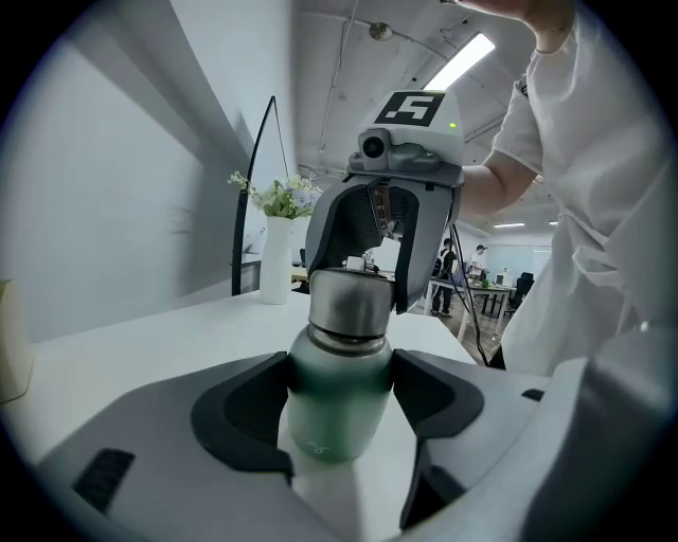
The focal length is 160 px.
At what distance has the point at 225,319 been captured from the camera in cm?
29.0

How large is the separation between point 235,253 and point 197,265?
14.37 inches

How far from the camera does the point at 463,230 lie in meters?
4.462

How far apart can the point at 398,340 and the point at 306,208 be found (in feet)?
1.277

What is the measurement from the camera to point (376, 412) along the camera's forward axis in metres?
0.087

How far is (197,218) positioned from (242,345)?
839mm

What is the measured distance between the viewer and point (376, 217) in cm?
15.5

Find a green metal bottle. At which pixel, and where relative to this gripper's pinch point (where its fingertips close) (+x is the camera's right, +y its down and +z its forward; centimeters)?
[336, 396], offset (-0.9, 1.9, -3.1)

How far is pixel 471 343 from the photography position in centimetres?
189.8

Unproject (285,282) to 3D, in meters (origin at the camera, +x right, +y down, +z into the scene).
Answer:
(-0.154, 0.032, 0.449)

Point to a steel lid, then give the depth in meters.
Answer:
(351, 303), 0.085 meters

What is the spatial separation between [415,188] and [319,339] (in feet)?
0.404

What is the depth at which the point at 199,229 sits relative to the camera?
0.695m

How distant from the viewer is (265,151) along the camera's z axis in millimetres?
719

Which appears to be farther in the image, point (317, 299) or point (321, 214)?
point (321, 214)

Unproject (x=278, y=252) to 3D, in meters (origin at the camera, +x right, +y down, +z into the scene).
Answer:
(-0.169, -0.053, 0.428)

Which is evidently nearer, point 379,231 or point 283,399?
point 283,399

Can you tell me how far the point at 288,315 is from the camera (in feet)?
1.202
